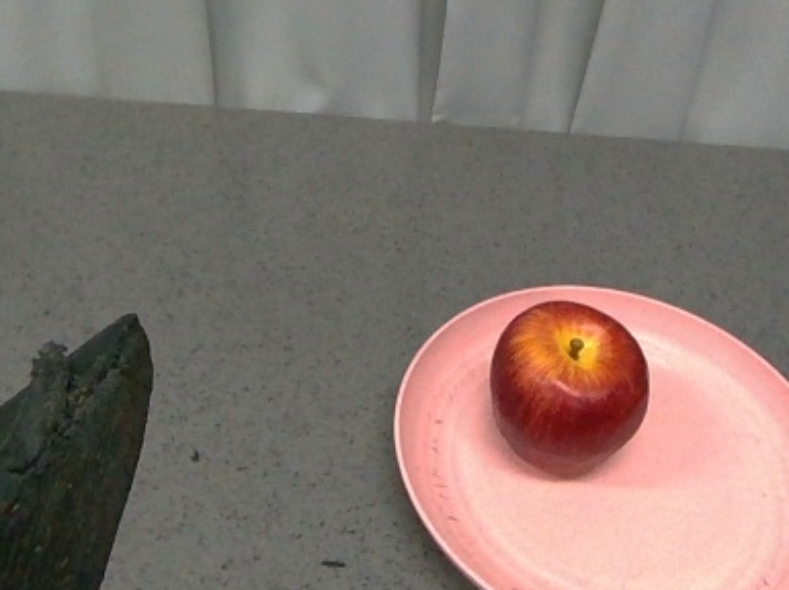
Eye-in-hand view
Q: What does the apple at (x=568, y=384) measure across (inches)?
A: Approx. 3.1 inches
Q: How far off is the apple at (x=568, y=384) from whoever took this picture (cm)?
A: Approx. 38.8 centimeters
